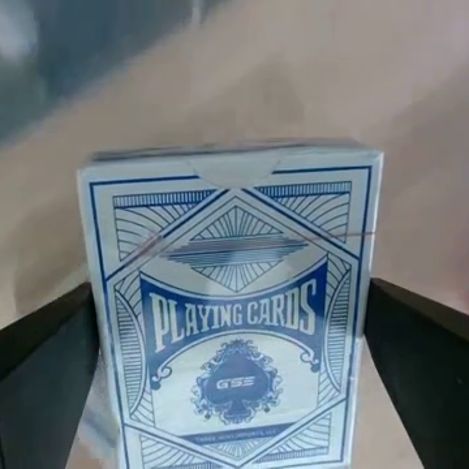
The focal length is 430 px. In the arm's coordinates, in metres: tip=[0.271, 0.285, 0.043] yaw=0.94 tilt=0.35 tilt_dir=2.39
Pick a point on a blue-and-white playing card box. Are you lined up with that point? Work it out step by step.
Blue-and-white playing card box: pixel (231, 313)
Where the gripper would land: (241, 303)
Offset right in the picture ≈ -0.004 m
Offset up in the picture ≈ 0.000 m
Picture right, in the arm's axes = (cos(yaw), sin(yaw)) = (cos(0.94), sin(0.94)) = (0.590, 0.808)
Picture up, in the arm's axes = (-sin(yaw), cos(yaw)) = (-0.808, 0.590)
Move = offset right × picture right + offset up × picture up = -0.004 × (0.590, 0.808) + 0.000 × (-0.808, 0.590) = (-0.002, -0.003) m
Goal = tip + move = (0.271, 0.285) + (-0.002, -0.003) = (0.269, 0.282) m
Length of the move = √((-0.002)² + (-0.003)²) = 0.004 m
Lined up (within 0.02 m)? 0.004 < 0.02, so yes
